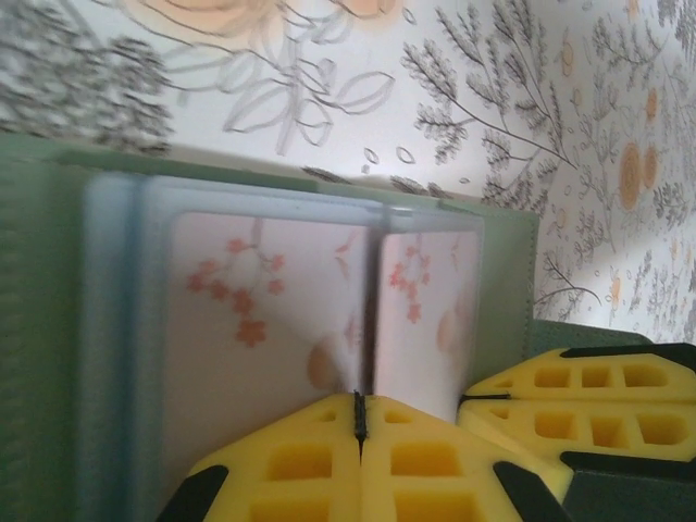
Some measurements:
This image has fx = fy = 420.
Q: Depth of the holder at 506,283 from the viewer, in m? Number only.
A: 0.151
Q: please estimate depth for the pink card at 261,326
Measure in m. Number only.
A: 0.078
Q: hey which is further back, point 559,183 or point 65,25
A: point 559,183
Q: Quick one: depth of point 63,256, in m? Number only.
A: 0.061
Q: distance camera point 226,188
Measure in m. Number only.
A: 0.074
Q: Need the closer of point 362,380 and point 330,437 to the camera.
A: point 330,437
